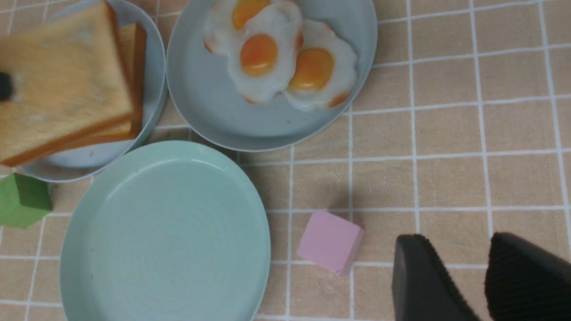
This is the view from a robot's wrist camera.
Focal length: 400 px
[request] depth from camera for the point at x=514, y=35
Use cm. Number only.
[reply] 31.0
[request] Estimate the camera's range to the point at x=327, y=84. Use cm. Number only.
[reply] 33.3
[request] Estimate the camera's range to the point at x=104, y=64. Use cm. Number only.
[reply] 37.5
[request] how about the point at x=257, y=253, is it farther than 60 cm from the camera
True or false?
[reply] False
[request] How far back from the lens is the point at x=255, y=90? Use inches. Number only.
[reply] 13.6
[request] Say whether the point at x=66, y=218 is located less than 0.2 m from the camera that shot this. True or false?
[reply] False
